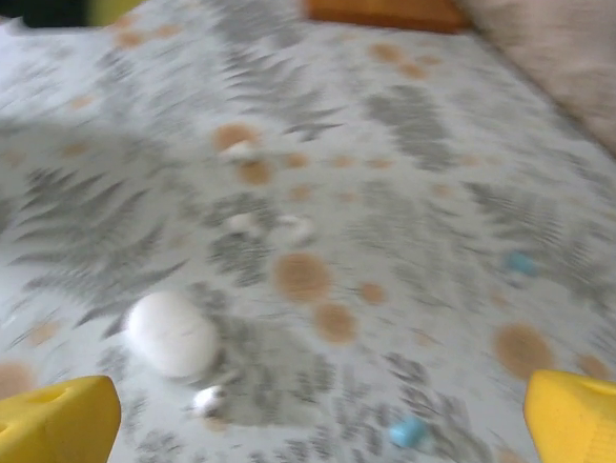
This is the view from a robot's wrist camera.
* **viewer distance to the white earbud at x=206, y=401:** 237 mm
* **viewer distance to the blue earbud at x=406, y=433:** 242 mm
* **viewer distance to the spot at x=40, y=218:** 297 mm
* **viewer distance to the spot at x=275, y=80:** 429 mm
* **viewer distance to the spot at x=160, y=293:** 253 mm
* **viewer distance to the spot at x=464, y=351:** 289 mm
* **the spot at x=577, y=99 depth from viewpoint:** 481 mm
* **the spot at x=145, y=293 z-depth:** 277 mm
